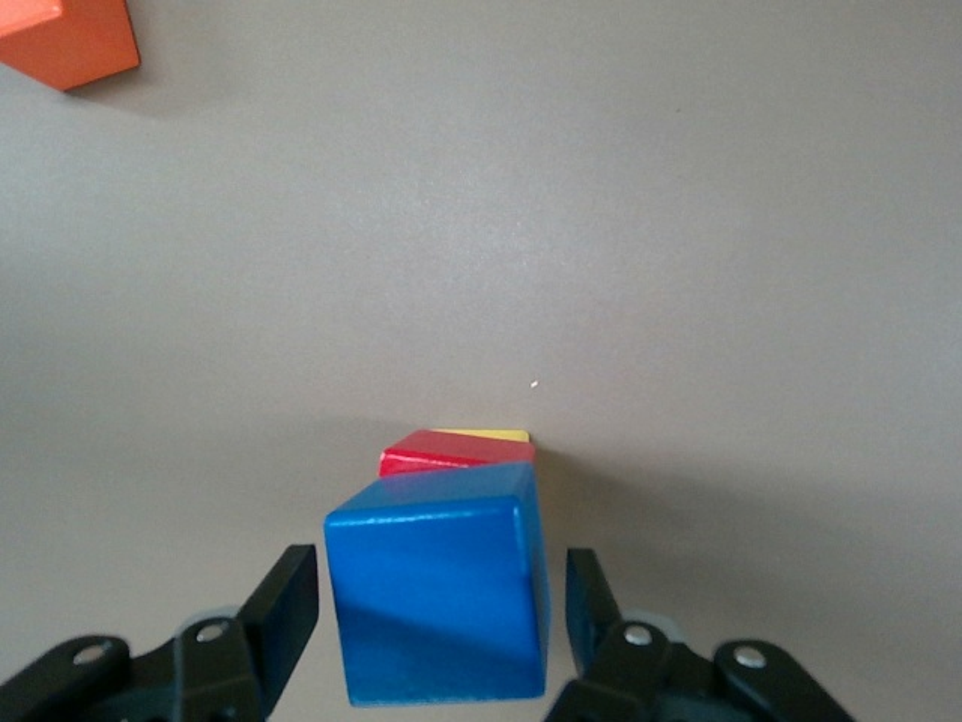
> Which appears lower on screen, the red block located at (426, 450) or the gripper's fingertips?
the gripper's fingertips
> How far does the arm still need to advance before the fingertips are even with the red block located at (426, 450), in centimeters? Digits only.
5.2
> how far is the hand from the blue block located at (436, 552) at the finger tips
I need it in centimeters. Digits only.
2.5
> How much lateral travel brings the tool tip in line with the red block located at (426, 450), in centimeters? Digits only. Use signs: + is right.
-1.0
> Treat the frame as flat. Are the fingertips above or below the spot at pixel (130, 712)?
above
